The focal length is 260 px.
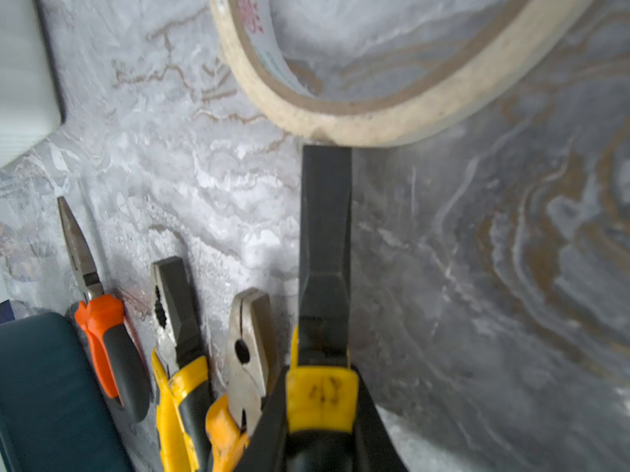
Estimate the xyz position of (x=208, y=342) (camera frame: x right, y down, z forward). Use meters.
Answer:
(-0.057, 0.053, 0.145)

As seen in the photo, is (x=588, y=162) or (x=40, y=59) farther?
(x=40, y=59)

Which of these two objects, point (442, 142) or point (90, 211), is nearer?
point (442, 142)

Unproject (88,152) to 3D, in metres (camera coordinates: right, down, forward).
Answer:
(-0.153, -0.053, 0.181)

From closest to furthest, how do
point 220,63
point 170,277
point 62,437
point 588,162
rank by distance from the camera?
point 588,162
point 220,63
point 170,277
point 62,437

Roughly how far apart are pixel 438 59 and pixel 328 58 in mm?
32

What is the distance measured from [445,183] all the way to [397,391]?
0.064m

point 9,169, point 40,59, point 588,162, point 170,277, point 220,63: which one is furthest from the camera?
point 9,169

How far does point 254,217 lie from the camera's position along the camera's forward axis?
107 mm

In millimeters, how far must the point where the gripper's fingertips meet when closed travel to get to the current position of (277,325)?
28

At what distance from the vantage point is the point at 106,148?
0.543ft

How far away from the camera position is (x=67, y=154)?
0.660ft

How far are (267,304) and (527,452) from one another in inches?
3.40

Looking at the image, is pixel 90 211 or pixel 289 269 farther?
pixel 90 211

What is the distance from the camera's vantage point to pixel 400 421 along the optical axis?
0.089m

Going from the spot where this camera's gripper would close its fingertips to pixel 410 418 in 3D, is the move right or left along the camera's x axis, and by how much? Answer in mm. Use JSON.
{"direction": "right", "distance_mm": 28}

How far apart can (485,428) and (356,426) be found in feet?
0.124

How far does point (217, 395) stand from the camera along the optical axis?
15.0cm

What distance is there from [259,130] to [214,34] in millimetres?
40

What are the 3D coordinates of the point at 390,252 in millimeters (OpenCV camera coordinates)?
(23, 5, 80)

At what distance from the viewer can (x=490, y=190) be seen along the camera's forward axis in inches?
2.47

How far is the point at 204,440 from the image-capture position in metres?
0.145

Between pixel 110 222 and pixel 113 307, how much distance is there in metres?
0.058

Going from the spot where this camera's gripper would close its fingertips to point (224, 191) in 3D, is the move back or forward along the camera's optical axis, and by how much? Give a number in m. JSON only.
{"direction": "forward", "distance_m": 0.018}

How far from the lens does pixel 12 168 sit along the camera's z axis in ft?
0.944

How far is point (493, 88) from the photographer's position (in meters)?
0.051

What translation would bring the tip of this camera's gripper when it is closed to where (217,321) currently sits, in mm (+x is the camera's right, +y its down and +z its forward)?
(-53, -9, 40)
